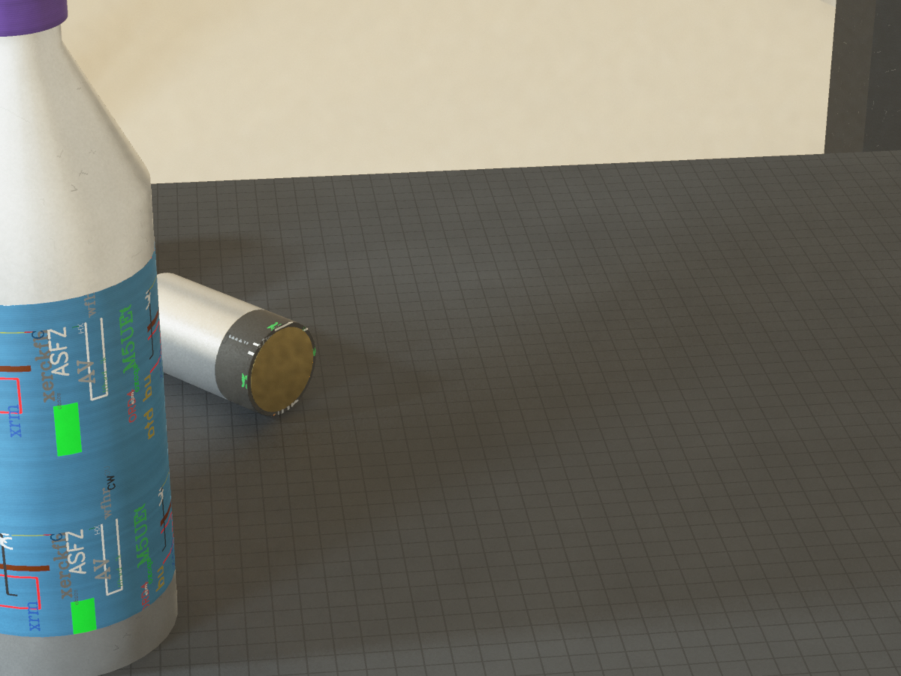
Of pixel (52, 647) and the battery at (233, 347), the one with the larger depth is the battery at (233, 347).
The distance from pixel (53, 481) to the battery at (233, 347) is 159 mm.
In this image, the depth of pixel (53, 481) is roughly 582 mm.
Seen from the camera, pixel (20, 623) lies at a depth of 601 mm.
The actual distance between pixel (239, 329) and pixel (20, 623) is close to 164 mm.
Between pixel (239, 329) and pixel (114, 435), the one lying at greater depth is pixel (239, 329).
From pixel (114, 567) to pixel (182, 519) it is 86 mm.
